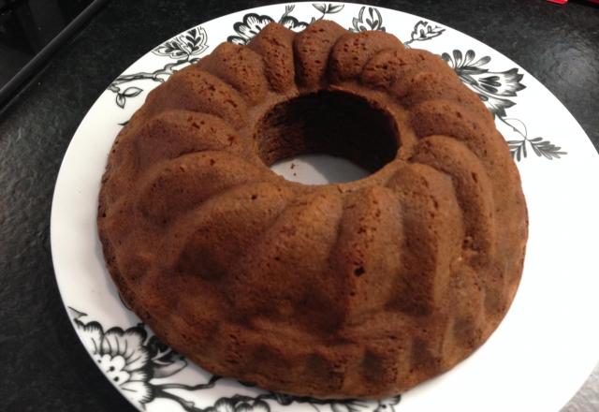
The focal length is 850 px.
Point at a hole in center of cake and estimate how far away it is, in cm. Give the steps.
Pixel: (327, 138)
Edges: (255, 139), (398, 134)
Span in pixels = √((398 − 255)² + (139 − 134)²) = 143 px
Real span ≈ 8.3 cm
Distance from the camera = focal length × real span ÷ span in pixels = 850 × 8.3 ÷ 143 = 49.3 cm
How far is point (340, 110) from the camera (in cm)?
48.5
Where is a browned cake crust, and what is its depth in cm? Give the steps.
Pixel: (314, 242)
Edges: (101, 189), (524, 242)
Span in pixels = √((524 − 101)² + (242 − 189)²) = 426 px
Real span ≈ 21.3 cm
Distance from the camera = focal length × real span ÷ span in pixels = 850 × 21.3 ÷ 426 = 42.5 cm
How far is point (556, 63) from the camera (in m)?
0.667
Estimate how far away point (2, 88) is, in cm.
61.5
